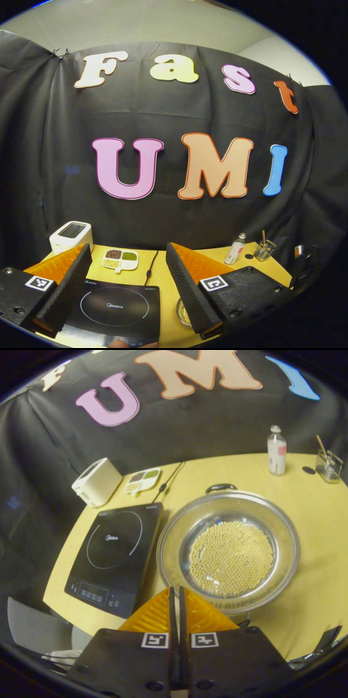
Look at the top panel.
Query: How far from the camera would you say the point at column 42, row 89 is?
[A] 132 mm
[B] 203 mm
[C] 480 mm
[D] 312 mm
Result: [C]
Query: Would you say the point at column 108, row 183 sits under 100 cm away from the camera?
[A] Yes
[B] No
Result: [A]
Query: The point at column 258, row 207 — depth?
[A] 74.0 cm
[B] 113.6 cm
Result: [A]
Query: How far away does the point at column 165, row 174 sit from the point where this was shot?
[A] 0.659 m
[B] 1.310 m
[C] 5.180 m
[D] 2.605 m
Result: [A]
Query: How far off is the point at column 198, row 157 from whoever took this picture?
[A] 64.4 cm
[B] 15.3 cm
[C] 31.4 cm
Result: [A]
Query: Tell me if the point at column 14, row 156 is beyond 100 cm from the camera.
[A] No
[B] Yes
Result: [A]
